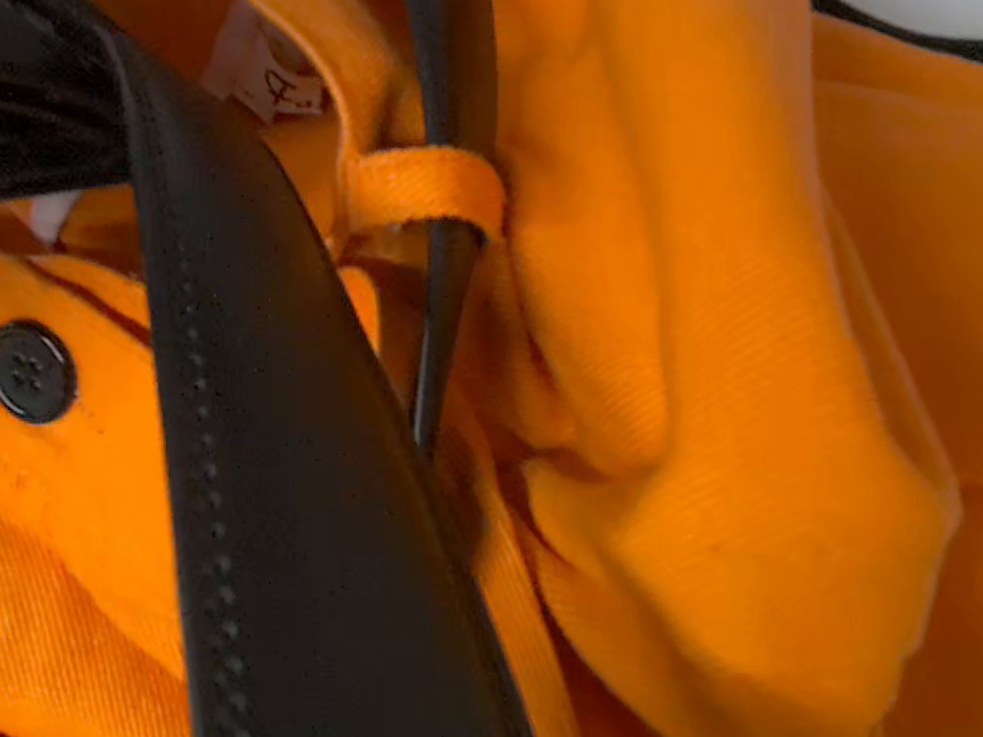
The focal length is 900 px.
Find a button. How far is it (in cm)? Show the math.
Position in the image: (28, 357)
Endpoints: (7, 324), (54, 418)
Apparent span = sqrt((54 - 7)^2 + (418 - 324)^2) = 105 px
Real span: about 1.9 cm
Distance from the camera = focal length * real span / apparent span = 900 * 1.9 / 105 = 16.3 cm
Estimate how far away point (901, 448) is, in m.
0.119
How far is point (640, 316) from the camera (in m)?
0.145
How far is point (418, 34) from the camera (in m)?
0.155
